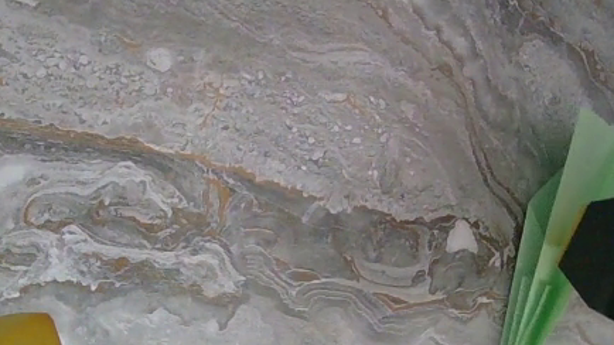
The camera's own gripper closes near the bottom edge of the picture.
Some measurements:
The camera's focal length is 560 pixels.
forward reach from the jaw tips to the paper plane located at [546, 273]: 18 cm.
the paper plane located at [546, 273] lateral side vs the fingertips: Right.
